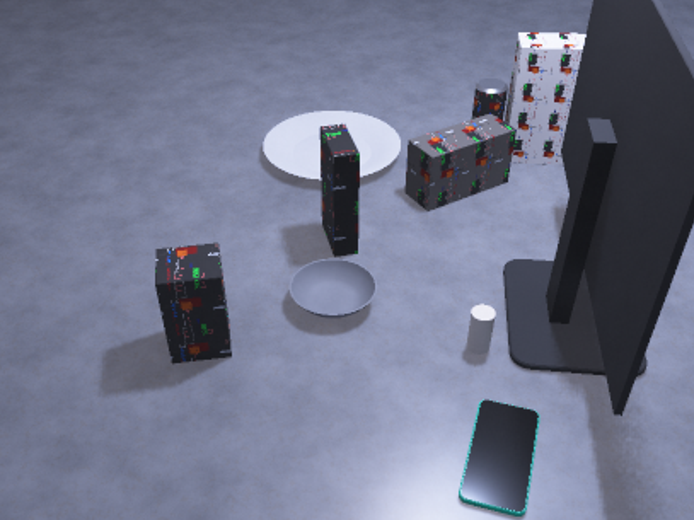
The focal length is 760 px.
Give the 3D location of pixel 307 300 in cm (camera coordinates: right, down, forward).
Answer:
(-5.5, 5.7, 105.4)

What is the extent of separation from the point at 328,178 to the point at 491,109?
14.26 inches

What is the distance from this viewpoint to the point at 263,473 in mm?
832

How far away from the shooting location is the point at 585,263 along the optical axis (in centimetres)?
95.3

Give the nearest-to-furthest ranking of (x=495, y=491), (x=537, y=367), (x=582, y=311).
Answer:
(x=495, y=491) < (x=537, y=367) < (x=582, y=311)

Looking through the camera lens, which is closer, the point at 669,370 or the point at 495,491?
the point at 495,491

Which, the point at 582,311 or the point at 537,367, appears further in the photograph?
the point at 582,311

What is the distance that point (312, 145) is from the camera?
4.576ft

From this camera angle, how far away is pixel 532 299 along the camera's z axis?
3.452 feet

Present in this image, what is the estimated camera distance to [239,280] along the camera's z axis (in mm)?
1098

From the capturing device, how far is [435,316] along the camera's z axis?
3.407ft

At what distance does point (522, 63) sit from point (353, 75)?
0.480 m

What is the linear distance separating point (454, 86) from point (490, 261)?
585 millimetres

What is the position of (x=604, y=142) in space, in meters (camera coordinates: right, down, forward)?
(0.282, -0.128, 0.848)

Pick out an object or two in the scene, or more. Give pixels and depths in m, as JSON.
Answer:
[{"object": "monitor", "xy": [619, 188], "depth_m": 0.825}, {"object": "cylinder", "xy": [481, 329], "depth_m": 0.955}, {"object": "box", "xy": [340, 188], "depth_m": 1.068}, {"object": "phone", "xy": [500, 457], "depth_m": 0.842}]

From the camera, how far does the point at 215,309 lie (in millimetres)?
920

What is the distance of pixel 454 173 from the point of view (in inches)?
47.99

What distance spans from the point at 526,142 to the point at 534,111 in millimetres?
58
